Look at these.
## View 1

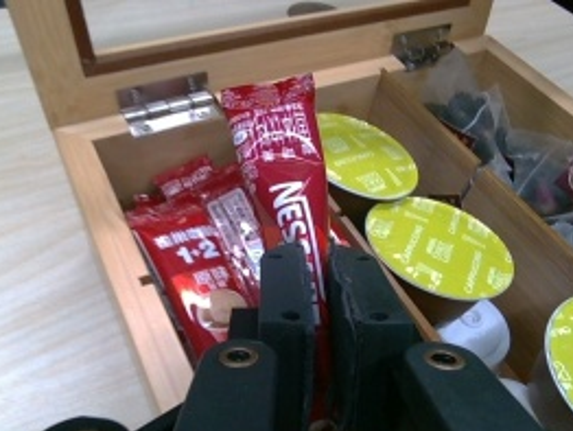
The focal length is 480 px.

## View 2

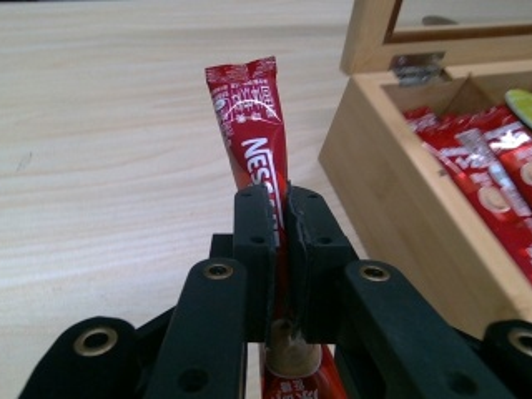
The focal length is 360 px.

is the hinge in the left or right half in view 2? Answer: Right
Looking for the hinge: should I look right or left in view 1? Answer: Left
